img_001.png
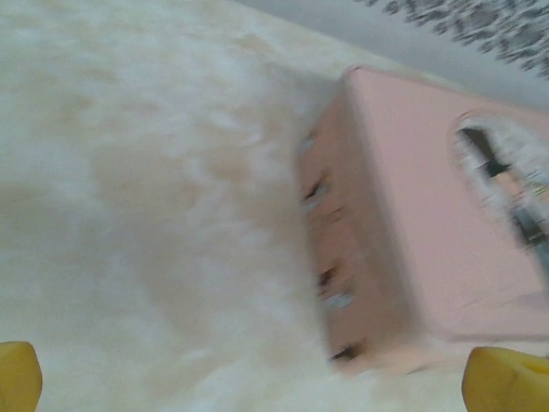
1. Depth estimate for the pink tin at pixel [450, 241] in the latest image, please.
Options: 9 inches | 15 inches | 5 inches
9 inches
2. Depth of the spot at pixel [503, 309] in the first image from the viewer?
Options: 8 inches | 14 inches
8 inches
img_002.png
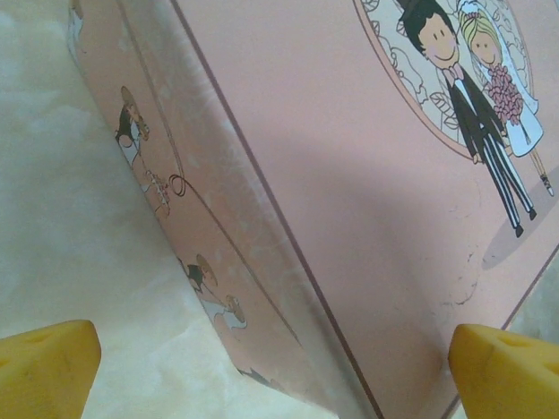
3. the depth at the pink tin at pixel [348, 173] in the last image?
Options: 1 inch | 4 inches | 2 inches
4 inches
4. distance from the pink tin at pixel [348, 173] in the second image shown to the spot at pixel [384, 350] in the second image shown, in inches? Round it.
2 inches
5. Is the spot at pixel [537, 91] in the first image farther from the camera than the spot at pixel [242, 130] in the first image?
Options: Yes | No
Yes
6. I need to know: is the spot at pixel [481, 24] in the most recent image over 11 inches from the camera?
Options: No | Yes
No
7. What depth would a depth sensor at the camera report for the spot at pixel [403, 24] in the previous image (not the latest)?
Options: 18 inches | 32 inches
18 inches
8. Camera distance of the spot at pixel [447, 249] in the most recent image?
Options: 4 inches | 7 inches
4 inches
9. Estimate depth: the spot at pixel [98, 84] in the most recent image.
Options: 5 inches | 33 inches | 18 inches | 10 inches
5 inches
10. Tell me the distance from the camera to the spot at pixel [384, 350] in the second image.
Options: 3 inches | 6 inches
3 inches
